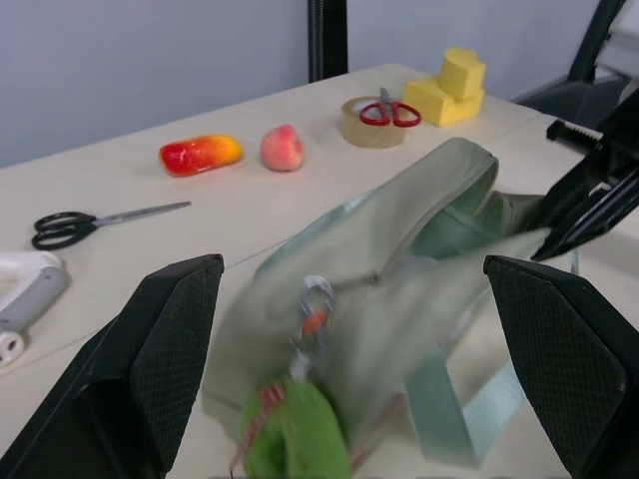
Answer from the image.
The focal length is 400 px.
I want to know how far pixel 327,150 is from the camera. [mm]

The depth is 587 millimetres.

Depth estimate for pixel 71,242, please. [mm]

The depth is 424 millimetres.

Give me the range from the camera to pixel 273,406. [mm]

Estimated at 162 millimetres.

Compare the depth of pixel 334,436 and pixel 411,295. Which is farther?

The farther one is pixel 411,295.

depth from camera for pixel 427,316
[mm]

Looks like 175 millimetres.

How far off is pixel 331,425 from whoever took this picture in mm?

154 millimetres.

Pixel 334,436 is how far from pixel 273,406 in mm?

About 28 millimetres.

Taking depth into account, what's the distance between pixel 71,242 and pixel 327,150 in mm?

353 millimetres

